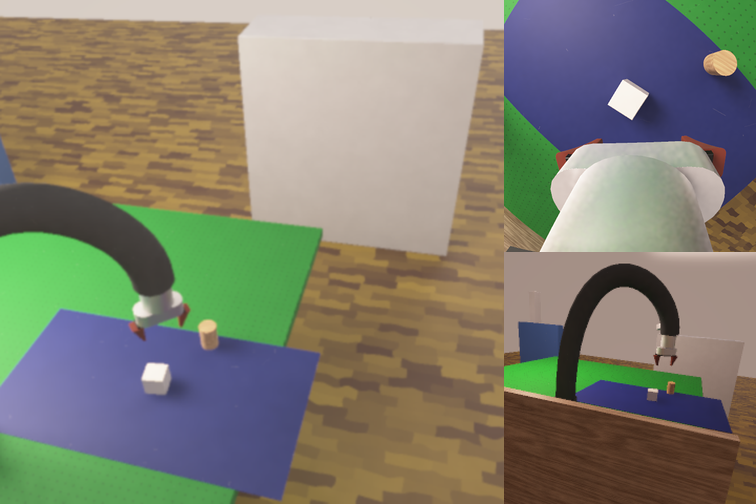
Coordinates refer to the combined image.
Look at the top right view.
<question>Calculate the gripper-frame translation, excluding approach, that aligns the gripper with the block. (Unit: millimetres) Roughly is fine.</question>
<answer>Left by 24 millimeters, then up by 17 millimeters.</answer>
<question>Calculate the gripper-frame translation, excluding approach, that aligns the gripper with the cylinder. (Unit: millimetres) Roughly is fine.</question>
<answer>Right by 105 millimeters, then up by 71 millimeters.</answer>
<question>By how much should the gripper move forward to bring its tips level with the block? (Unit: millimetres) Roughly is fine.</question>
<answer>Approximately 117 millimeters.</answer>
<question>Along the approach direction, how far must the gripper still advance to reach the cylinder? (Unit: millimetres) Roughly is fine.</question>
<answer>Approximately 104 millimeters.</answer>
